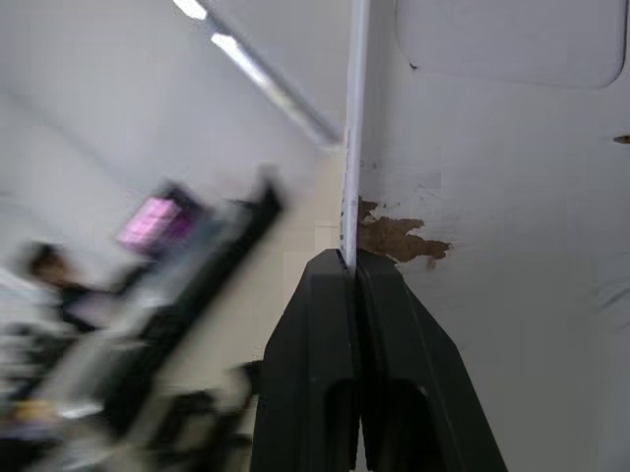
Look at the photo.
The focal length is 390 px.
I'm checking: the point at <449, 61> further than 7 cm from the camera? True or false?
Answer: true
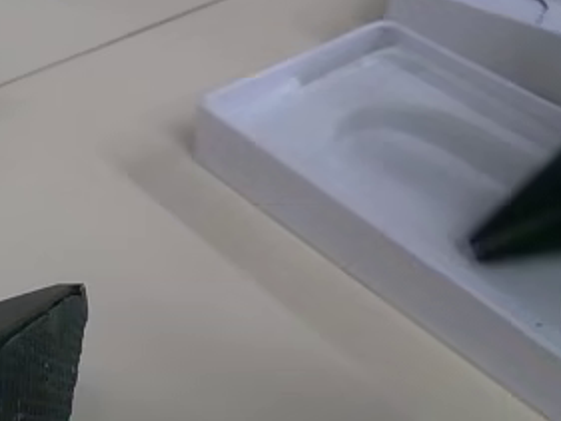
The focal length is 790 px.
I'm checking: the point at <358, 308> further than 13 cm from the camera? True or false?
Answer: true
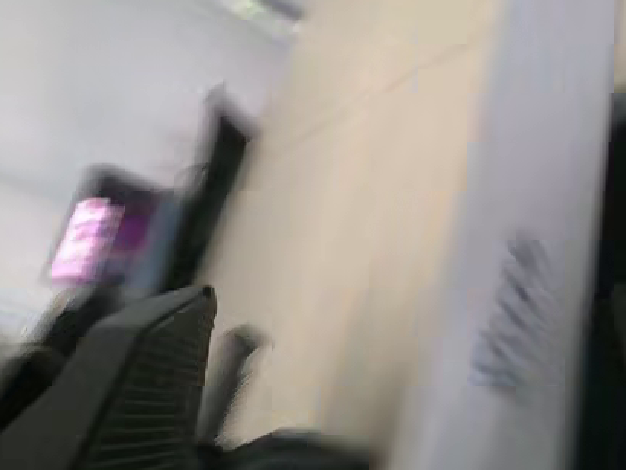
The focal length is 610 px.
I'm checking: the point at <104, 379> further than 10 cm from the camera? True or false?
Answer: false
